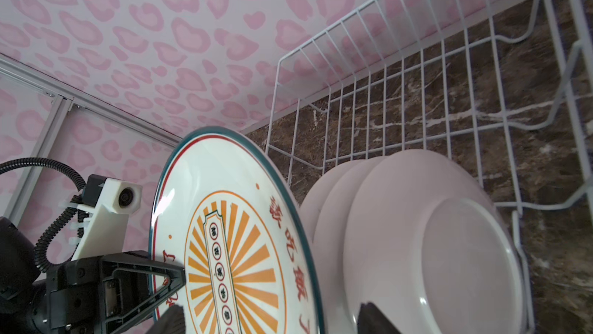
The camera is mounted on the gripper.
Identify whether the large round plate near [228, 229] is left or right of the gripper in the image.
Looks like left.
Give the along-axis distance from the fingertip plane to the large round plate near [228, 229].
Approximately 0.082 m.
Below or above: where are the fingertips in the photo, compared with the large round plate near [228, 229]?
In the photo, the fingertips are below the large round plate near [228, 229].
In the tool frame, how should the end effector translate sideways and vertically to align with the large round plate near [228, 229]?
Move the gripper 0.027 m to the left and 0.025 m down.
